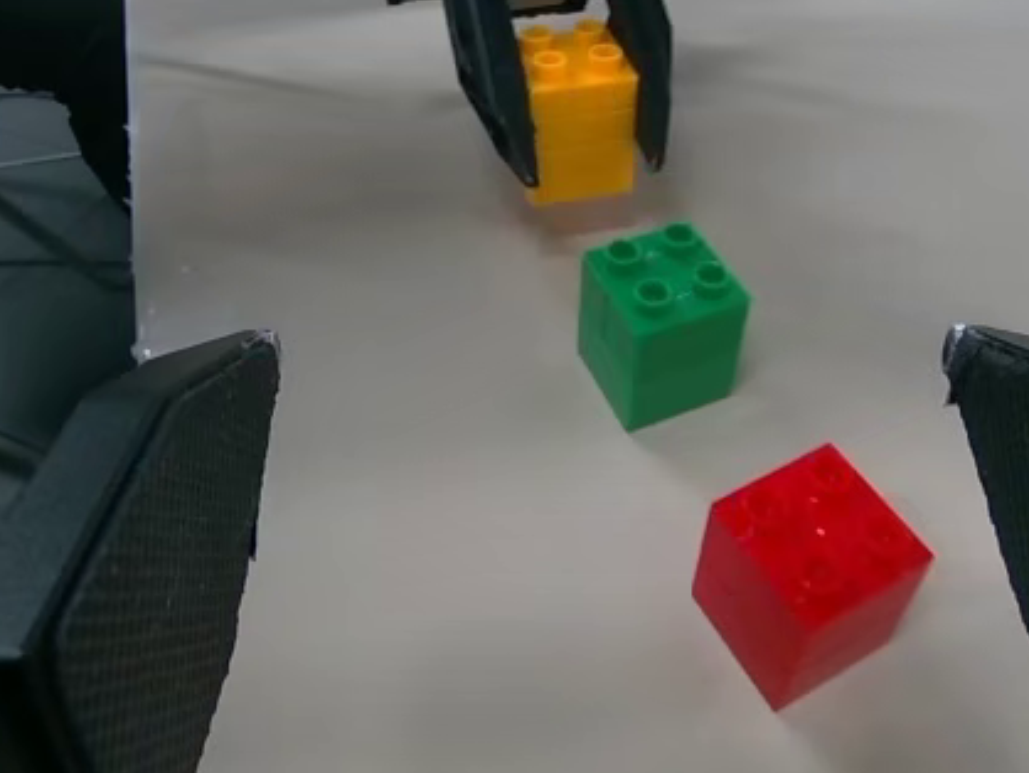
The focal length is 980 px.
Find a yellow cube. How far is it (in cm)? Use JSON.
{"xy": [579, 75], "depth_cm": 27.0}
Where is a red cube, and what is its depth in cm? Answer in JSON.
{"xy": [811, 567], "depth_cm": 17.3}
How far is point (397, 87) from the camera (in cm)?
34.3
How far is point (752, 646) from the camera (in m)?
0.188
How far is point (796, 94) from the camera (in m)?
0.336
